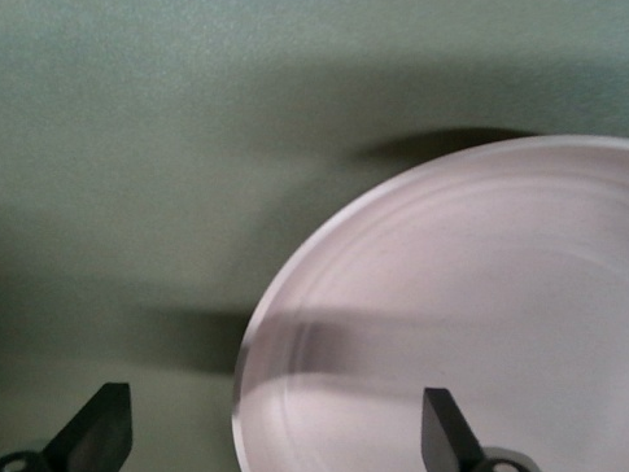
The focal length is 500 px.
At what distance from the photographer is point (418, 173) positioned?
150 millimetres

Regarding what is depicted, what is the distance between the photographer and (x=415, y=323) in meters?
0.180

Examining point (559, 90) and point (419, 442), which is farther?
point (419, 442)

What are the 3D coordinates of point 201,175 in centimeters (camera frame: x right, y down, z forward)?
(-3.9, -2.1, 17.3)

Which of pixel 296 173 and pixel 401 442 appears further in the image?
pixel 401 442

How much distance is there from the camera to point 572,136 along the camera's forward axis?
15.2cm

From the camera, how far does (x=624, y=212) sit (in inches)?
6.37

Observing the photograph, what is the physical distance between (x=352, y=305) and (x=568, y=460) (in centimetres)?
10.6

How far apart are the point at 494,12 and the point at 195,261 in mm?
129

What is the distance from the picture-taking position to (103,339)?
197 mm

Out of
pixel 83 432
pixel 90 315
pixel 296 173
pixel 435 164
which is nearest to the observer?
pixel 83 432

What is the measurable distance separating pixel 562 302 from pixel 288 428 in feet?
0.355

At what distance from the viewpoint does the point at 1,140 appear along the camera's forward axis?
173 millimetres

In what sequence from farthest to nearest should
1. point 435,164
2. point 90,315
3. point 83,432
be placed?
point 90,315
point 435,164
point 83,432

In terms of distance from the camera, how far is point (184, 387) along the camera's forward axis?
20.2cm

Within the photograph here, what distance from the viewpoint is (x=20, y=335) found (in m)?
0.199

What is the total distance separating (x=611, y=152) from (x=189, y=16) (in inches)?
5.45

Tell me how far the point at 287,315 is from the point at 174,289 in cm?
4.7

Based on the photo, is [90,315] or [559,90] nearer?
[559,90]

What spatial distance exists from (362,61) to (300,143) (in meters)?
0.033

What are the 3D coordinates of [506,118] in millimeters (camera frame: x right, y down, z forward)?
(61, -38, 160)

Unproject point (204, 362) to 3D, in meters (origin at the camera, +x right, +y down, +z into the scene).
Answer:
(-0.043, 0.050, 0.198)

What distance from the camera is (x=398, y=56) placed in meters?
0.156
